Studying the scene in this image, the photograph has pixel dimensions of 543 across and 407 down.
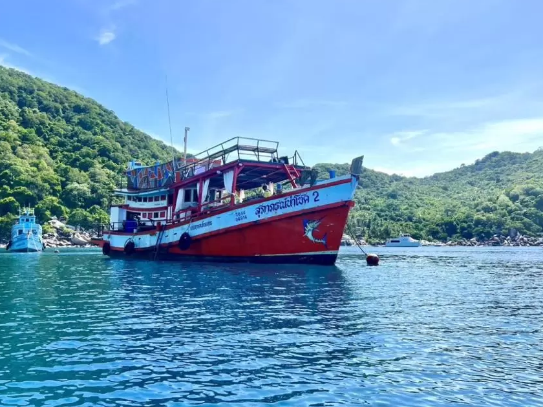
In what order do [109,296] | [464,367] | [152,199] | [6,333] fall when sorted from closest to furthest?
[464,367]
[6,333]
[109,296]
[152,199]

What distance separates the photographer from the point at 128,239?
3869 centimetres

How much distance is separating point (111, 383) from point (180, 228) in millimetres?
26615

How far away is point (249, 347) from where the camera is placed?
9.44 m

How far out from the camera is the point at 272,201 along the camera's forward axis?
91.5 feet

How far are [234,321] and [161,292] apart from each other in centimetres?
662

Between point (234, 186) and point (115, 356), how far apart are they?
73.2ft

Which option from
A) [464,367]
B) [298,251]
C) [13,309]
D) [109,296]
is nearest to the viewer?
[464,367]

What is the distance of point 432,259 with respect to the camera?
50.4 meters

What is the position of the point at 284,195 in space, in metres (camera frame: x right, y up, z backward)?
(0.82, 0.51, -27.64)

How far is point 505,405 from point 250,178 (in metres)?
28.6

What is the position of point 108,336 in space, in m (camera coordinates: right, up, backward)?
(-3.92, -3.20, -10.16)

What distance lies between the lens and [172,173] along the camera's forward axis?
3722 cm

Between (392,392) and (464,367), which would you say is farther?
(464,367)

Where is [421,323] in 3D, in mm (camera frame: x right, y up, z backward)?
(4163, -3369, -12306)

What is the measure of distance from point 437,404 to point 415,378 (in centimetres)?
113

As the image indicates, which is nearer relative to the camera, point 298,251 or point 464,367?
point 464,367

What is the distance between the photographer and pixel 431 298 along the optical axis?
1765cm

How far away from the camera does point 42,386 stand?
22.5ft

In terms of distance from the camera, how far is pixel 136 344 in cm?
958

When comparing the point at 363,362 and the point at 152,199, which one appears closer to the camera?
the point at 363,362

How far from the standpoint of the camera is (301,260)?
1123 inches

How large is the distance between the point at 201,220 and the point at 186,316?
19.0m
